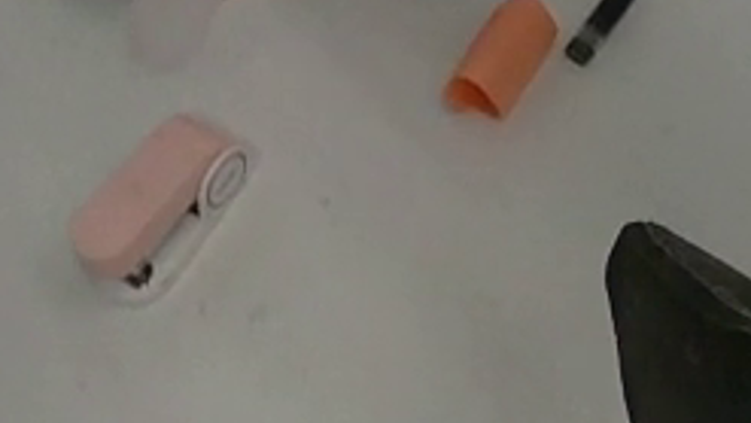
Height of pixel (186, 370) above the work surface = 0 mm.
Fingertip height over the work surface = 239 mm.
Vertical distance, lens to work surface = 378 mm.
